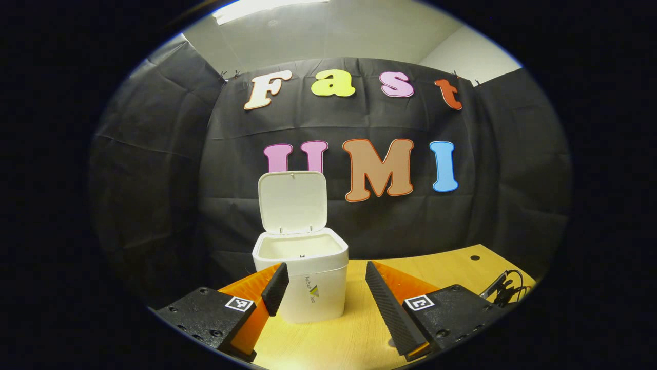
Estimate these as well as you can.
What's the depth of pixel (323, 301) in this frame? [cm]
28 cm
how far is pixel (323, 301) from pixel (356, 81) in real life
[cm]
100 cm
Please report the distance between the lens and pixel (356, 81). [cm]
67 cm
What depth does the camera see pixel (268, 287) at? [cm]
9 cm
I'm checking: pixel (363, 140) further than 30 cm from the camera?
Yes
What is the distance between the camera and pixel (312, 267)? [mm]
262 mm
